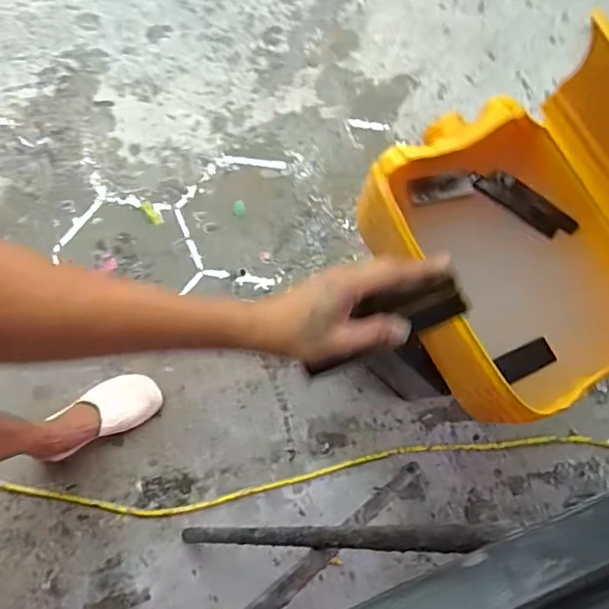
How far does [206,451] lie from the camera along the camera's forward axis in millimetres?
1136

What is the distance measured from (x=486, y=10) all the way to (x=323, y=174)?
646 millimetres

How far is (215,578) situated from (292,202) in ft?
2.61

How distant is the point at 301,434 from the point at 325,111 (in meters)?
0.75

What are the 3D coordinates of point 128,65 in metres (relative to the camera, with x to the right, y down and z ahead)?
(-0.422, -0.574, 1.329)

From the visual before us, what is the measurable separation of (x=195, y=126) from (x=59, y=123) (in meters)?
0.32

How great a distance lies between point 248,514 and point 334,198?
2.298ft

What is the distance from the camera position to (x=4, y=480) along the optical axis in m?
1.09

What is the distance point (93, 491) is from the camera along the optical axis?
1108mm

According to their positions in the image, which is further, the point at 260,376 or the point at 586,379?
the point at 260,376

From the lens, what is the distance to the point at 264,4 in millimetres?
1376

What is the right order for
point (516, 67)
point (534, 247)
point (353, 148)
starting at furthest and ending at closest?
point (516, 67) > point (353, 148) > point (534, 247)

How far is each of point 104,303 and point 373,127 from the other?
105.8 centimetres

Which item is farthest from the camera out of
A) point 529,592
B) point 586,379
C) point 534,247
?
point 534,247

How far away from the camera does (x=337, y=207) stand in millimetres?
1258

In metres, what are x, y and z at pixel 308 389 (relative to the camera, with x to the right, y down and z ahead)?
(0.009, 0.180, 1.174)

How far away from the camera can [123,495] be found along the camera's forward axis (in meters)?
1.11

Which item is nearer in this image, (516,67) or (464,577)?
(464,577)

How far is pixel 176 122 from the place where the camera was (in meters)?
1.30

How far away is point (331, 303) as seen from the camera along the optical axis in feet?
1.40

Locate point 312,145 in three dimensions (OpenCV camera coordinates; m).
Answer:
(0.018, -0.370, 1.286)

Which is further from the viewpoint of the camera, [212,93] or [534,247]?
[212,93]

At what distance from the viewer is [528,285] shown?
29.92 inches
